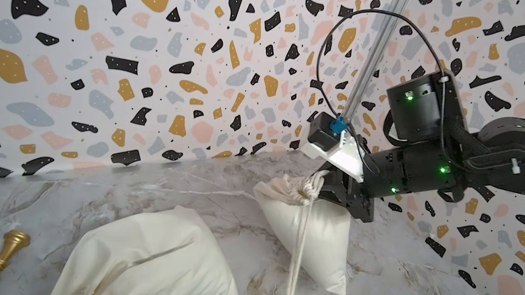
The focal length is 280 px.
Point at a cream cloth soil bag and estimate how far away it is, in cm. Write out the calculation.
Location: (286, 193)
Endpoints: (285, 174), (345, 288)
Size in pixels = sqrt((345 - 285)^2 + (288 - 174)^2) = 129 px
True size ≈ 19.9 cm
Distance from the camera = focal length * true size / size in pixels = 280 * 19.9 / 129 = 43.2 cm
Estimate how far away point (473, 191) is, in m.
0.71
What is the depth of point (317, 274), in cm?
43.0
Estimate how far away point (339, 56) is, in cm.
79.4
